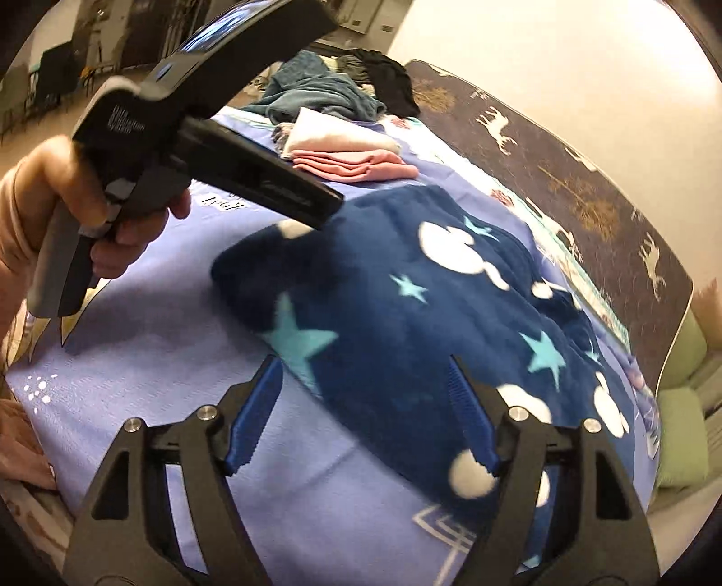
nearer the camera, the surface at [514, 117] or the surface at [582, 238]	surface at [582, 238]
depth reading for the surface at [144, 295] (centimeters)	15.5
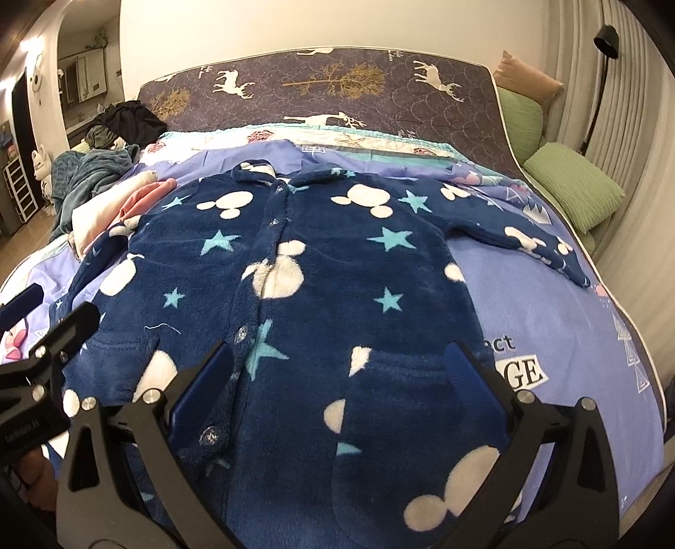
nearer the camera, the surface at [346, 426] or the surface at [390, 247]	surface at [346, 426]
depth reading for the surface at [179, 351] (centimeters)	18.2
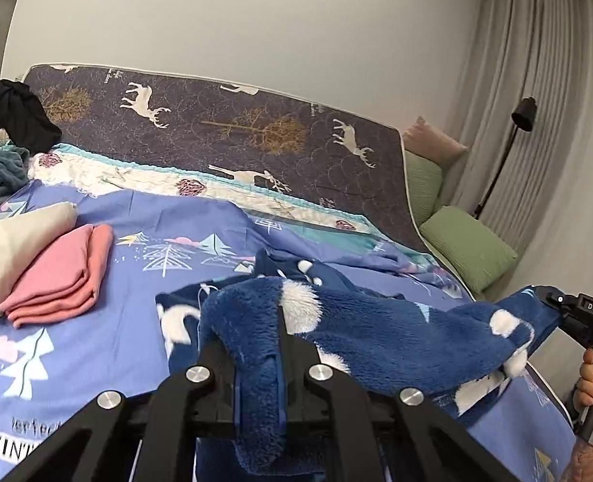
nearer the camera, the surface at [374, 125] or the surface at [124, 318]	surface at [124, 318]
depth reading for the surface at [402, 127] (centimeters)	158.9
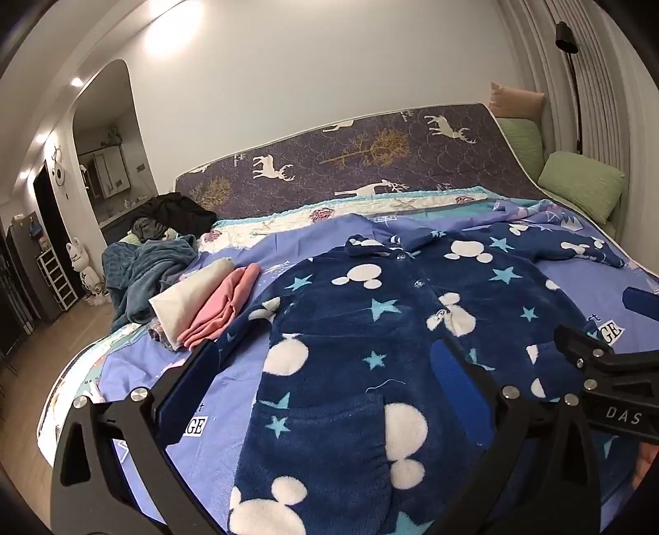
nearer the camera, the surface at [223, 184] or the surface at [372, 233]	surface at [372, 233]
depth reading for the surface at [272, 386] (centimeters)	26.6
